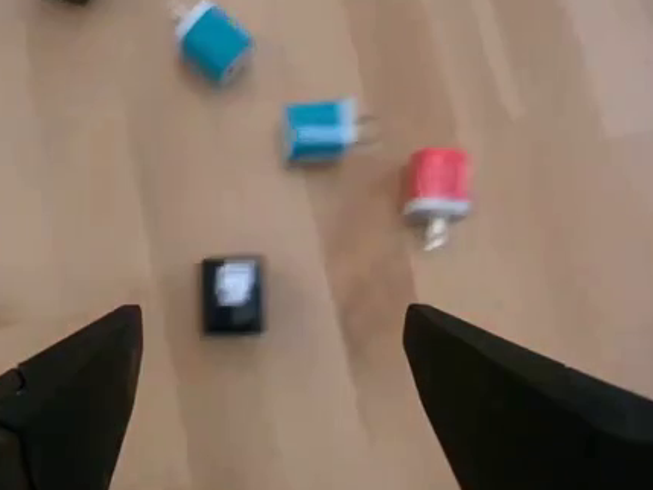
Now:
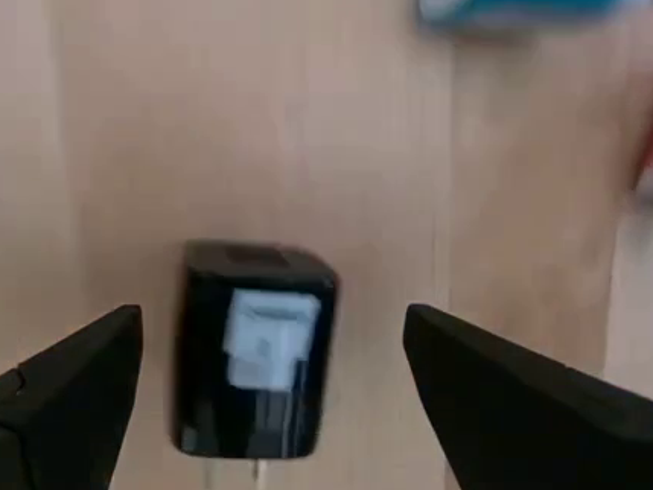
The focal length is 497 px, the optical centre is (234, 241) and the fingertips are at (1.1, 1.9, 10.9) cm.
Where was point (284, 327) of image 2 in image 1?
[241, 276]
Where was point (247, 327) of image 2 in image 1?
[224, 280]
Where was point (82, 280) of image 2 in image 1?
[155, 284]
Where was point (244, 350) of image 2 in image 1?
[226, 285]
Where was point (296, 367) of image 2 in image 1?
[248, 292]
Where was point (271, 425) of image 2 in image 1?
[240, 319]
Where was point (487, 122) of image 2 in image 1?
[326, 201]
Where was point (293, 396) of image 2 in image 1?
[248, 306]
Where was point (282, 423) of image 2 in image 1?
[246, 314]
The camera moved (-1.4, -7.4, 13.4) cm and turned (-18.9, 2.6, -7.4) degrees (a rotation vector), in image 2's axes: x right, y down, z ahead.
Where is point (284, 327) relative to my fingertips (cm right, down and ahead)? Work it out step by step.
Match in image 1: (241, 276)
Lens distortion: small
With the camera's turn undone = (241, 276) rotated by (18.9, -2.6, 7.4) degrees = (224, 109)
Parallax in y = 109 − 327 = -218 px
Pixels from centre = 109 − 241 = -132 px
Depth = (focal length × move down − pixels from centre × move ahead) ÷ parallax = (497 × (-7.4) − (-132) × 13.4) ÷ (-218) = (-3677.8 − (-1768.8)) ÷ (-218) = -1909 ÷ (-218) = 8.8 cm
Right of the camera = (x − centre x) × depth ÷ focal length = (284 − 234) × 8.8 ÷ 497 = 0.9 cm
Down from the camera = (y − centre y) × depth ÷ focal length = (327 − 241) × 8.8 ÷ 497 = 1.5 cm
Offset = (right, down, depth) − fingertips = (0.9, 1.5, 8.8) − (1.1, 1.9, 10.9) = (-0.2, -0.4, -2.1) cm
Between the fingers? maybe
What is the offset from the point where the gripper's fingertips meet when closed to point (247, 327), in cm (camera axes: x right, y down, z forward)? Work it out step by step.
Match in image 1: (224, 280)
Lens distortion: small
With the camera's turn undone = (224, 280) rotated by (18.9, -2.6, 7.4) degrees = (206, 110)
Parallax in y = 110 − 327 = -217 px
Pixels from centre = 110 − 241 = -131 px
Depth = (focal length × move down − pixels from centre × move ahead) ÷ parallax = (497 × (-7.4) − (-131) × 13.4) ÷ (-217) = (-3677.8 − (-1755.4)) ÷ (-217) = -1922.4 ÷ (-217) = 8.9 cm
Right of the camera = (x − centre x) × depth ÷ focal length = (247 − 234) × 8.9 ÷ 497 = 0.2 cm
Down from the camera = (y − centre y) × depth ÷ focal length = (327 − 241) × 8.9 ÷ 497 = 1.5 cm
Offset = (right, down, depth) − fingertips = (0.2, 1.5, 8.9) − (1.1, 1.9, 10.9) = (-0.9, -0.4, -2.0) cm
Between the fingers? maybe
